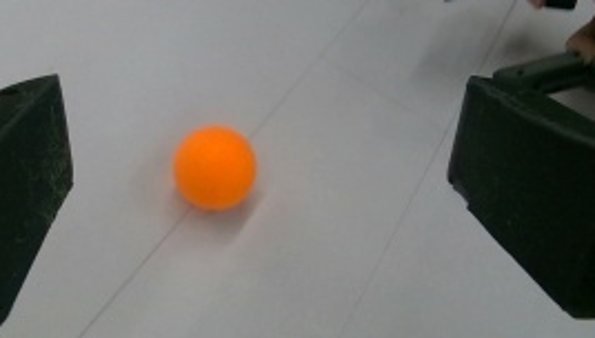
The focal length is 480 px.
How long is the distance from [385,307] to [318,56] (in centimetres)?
16.3

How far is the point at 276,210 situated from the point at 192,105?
0.078 m

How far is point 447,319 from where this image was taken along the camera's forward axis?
0.806 feet

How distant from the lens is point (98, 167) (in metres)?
0.235

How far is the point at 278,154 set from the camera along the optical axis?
10.61 inches

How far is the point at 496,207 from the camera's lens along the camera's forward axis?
95mm

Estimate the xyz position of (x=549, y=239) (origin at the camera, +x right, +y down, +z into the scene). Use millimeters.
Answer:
(40, 11, 84)

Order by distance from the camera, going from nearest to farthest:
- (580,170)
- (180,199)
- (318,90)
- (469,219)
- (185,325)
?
(580,170)
(185,325)
(180,199)
(469,219)
(318,90)

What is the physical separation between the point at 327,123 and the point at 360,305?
107 millimetres

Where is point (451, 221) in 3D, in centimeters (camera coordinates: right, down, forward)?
(8.2, 2.8, 27.7)

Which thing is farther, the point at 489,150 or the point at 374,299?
the point at 374,299

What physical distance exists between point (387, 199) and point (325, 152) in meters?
0.042

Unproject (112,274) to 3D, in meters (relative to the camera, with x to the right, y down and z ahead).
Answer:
(-0.084, 0.048, 0.210)

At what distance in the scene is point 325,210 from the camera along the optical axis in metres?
0.259

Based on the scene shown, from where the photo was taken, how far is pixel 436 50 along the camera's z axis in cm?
35.3

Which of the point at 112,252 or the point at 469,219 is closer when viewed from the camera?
the point at 112,252

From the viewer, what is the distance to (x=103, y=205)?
22.6cm

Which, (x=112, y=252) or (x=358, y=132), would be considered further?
(x=358, y=132)

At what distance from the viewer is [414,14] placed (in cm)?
36.9

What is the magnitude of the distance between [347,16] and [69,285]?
0.840 feet

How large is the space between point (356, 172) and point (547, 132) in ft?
0.640

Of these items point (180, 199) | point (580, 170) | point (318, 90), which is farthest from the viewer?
point (318, 90)

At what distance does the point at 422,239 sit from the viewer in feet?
0.874
